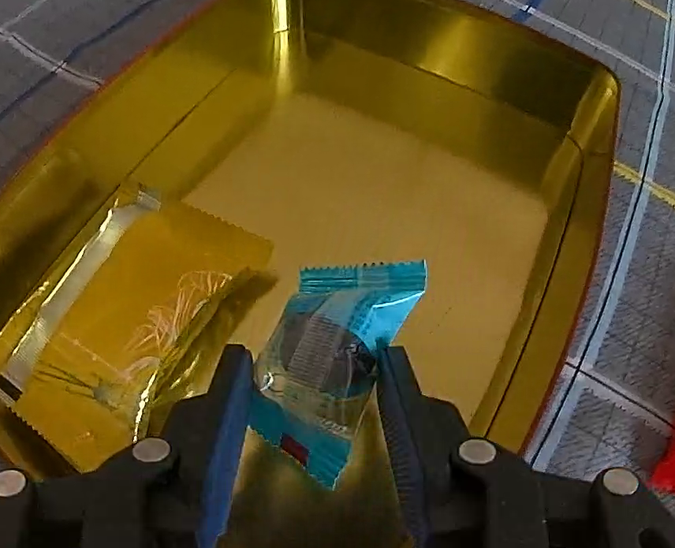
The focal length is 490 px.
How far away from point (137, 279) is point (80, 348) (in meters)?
0.031

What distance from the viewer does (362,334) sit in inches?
4.51

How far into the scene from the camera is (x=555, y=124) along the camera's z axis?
210 mm

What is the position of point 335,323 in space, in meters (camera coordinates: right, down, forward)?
(0.000, 0.012, 0.117)

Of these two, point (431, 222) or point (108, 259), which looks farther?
point (431, 222)

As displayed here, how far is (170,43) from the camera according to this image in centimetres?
17.5

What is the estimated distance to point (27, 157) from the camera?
20.4 cm

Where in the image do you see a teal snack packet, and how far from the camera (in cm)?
(345, 316), 11.7 cm

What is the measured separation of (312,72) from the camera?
231mm

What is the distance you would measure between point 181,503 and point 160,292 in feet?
0.319

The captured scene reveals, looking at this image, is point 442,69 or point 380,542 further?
point 442,69

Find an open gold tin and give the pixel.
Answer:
[598,158]

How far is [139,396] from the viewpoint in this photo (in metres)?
0.138

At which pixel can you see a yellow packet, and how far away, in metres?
(132, 316), 0.149 metres

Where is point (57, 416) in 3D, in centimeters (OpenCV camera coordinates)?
(-9.0, 4.9, 13.5)

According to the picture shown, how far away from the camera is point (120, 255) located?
0.159 m

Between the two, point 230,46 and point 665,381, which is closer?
point 665,381

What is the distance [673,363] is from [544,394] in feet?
0.343

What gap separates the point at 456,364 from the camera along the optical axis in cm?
16.7

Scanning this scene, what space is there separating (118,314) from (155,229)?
0.035 meters
